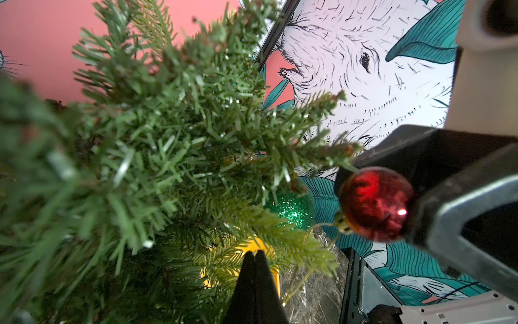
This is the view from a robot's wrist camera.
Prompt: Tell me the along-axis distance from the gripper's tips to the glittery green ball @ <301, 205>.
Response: ~1.7 in.

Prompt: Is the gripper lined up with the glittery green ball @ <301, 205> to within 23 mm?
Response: Nope.

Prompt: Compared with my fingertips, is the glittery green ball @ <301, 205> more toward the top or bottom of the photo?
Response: Top.

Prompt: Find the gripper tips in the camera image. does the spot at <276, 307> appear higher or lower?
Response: Lower.

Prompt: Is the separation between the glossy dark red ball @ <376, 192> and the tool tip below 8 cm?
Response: Yep.

